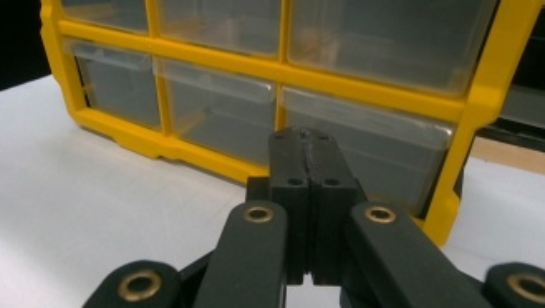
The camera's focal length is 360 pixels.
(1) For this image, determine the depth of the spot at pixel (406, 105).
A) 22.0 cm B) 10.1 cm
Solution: A
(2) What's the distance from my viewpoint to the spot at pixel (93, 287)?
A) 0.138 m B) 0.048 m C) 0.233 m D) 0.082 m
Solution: C
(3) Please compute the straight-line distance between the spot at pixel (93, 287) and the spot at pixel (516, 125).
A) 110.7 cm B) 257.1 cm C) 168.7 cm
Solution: C
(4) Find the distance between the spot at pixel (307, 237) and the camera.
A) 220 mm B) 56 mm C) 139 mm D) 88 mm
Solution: D
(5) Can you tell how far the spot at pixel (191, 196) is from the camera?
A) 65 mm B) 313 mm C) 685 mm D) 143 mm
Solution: B
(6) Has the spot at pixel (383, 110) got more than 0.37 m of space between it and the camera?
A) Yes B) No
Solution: B
